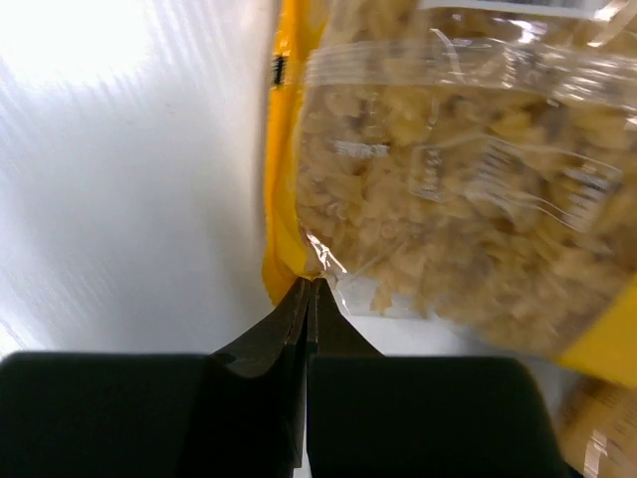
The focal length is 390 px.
[INFO] distance from camera to the surface at column 291, row 152: 13.4 cm
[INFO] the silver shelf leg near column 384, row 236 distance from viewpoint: not visible
[INFO] the surface at column 382, row 237 depth: 14.2 cm
